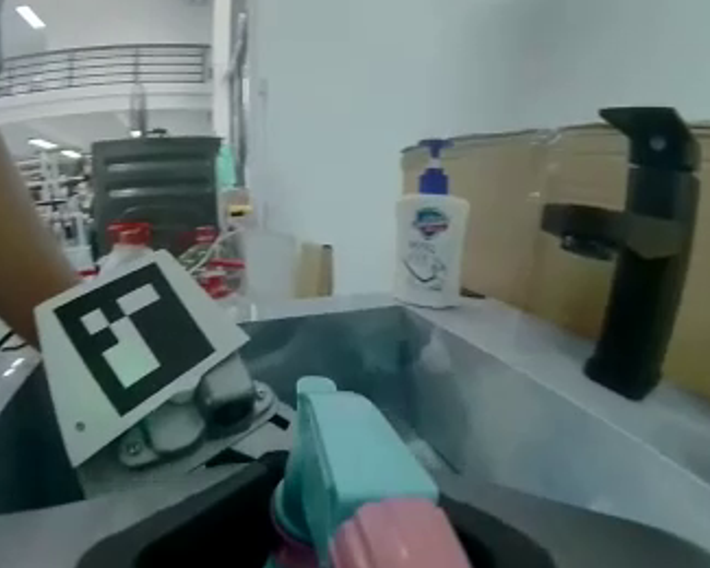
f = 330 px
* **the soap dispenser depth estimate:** 33.4 cm.
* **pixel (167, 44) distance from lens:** 398.2 cm.
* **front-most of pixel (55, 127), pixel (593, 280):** Pixel (593, 280).
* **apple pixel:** Apple not found.
